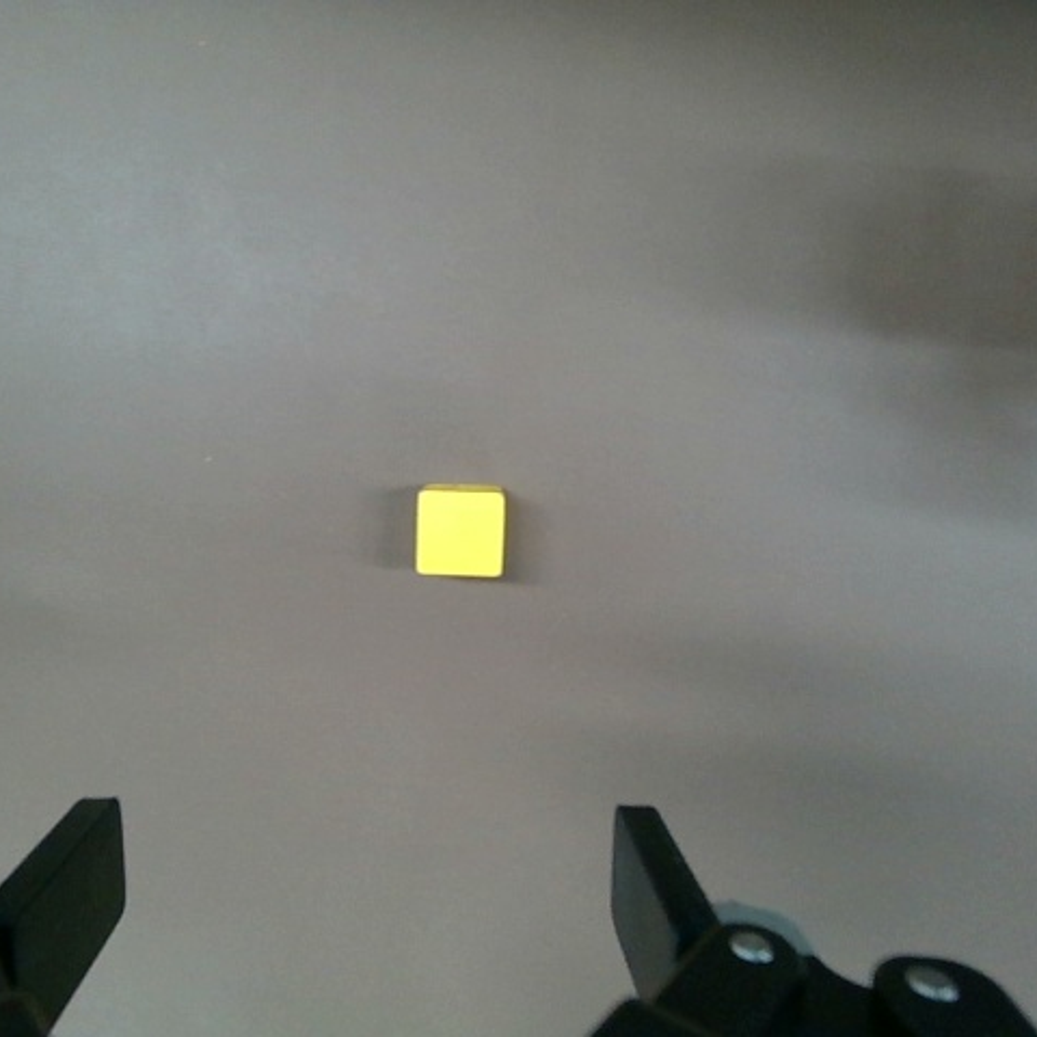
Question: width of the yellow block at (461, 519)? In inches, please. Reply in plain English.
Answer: A gripper closing on the yellow block at (461, 519) needs an opening of about 2.0 in.

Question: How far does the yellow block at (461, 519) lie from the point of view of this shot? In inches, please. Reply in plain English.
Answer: Looking through the camera, the yellow block at (461, 519) is about 19.4 in away.

